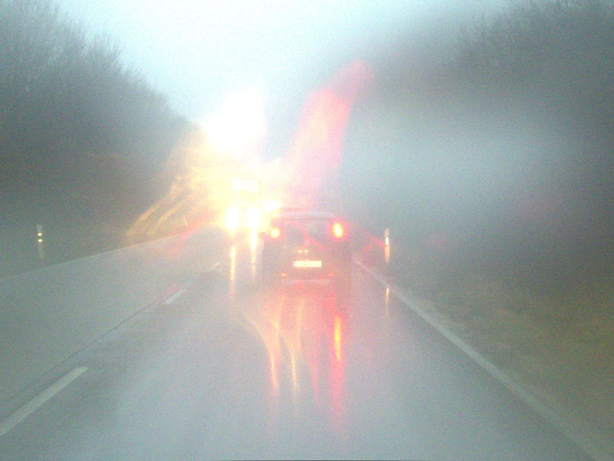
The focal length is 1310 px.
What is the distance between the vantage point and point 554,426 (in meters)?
9.40

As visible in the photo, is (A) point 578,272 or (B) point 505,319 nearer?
(B) point 505,319

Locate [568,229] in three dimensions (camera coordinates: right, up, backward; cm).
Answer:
(615, 3, -3092)

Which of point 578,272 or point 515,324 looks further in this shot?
point 578,272

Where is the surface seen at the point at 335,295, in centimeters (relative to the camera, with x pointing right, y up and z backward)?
(51, -114, -2327)

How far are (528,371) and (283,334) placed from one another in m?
11.0

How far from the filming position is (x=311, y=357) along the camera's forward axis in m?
23.4

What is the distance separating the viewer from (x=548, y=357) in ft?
43.5

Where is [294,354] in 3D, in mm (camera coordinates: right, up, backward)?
(-223, -2173, -23297)

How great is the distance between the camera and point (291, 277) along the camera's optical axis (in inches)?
918

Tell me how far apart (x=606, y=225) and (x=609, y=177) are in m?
3.84

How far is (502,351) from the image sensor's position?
14459 mm

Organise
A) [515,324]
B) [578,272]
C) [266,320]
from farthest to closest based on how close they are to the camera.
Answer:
1. [578,272]
2. [266,320]
3. [515,324]

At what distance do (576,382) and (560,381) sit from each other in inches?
9.6

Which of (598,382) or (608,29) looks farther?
(608,29)

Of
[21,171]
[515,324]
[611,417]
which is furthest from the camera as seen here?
[21,171]

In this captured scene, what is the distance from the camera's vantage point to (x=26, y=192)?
46929mm

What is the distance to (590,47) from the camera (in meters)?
35.0

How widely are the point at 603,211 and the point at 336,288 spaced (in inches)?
351

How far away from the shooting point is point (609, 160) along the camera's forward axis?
33.5 m

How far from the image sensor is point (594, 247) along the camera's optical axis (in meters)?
29.9

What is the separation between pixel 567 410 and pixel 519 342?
448cm

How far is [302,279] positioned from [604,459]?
1516cm
